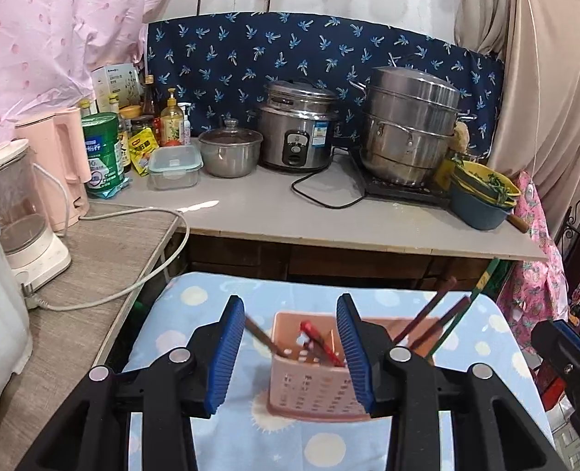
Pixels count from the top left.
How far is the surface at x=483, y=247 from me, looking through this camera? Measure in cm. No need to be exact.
About 63 centimeters.
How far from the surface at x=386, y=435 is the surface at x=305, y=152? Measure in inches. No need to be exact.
About 29 inches.
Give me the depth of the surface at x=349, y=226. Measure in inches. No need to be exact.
About 25 inches.
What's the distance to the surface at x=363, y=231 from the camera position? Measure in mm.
About 632 millimeters.
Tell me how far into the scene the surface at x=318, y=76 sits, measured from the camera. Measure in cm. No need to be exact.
About 92 centimeters.
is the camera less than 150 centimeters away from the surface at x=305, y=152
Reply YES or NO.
YES.
